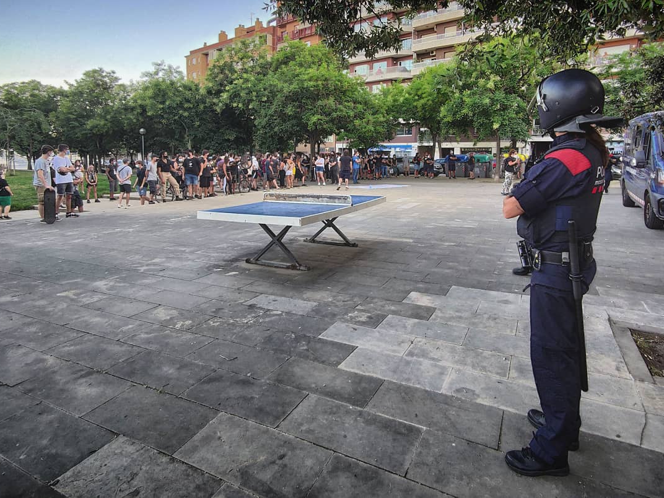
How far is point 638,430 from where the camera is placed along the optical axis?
244cm

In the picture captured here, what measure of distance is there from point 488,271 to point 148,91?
3167cm

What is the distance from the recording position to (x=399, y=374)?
3094 mm

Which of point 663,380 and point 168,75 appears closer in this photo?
point 663,380

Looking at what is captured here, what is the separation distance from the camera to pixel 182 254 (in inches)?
280

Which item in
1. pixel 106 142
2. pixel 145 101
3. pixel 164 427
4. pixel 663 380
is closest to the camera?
pixel 164 427

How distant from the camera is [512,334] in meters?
3.75

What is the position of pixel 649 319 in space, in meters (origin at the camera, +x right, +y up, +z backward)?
(2.95, -0.65, -4.12)

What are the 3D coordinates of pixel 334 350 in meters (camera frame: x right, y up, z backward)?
(0.02, -0.79, -3.49)

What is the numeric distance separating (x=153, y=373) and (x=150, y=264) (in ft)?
11.9

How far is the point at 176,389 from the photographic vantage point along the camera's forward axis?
2929mm

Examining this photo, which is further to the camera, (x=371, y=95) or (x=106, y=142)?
(x=106, y=142)

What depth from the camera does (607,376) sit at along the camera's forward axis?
302cm

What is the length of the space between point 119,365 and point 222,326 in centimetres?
95

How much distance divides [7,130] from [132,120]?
36.2 ft

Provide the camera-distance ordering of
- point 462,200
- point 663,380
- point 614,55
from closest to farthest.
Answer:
point 663,380
point 462,200
point 614,55

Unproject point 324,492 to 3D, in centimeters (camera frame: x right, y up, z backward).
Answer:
(-3, -110, -203)

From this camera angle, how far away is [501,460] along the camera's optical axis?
2220 mm

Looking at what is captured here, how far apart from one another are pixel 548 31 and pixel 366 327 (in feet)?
10.7

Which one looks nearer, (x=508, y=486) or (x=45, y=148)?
(x=508, y=486)

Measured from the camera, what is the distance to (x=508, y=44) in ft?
16.9

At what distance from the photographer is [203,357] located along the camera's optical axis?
3397 mm

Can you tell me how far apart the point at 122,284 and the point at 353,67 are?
50.4 m
